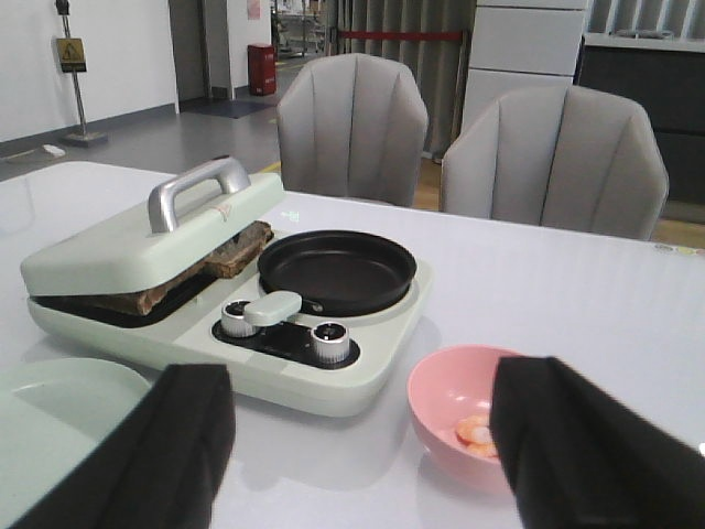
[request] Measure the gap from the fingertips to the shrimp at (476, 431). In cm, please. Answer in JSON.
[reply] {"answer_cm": 33.4}
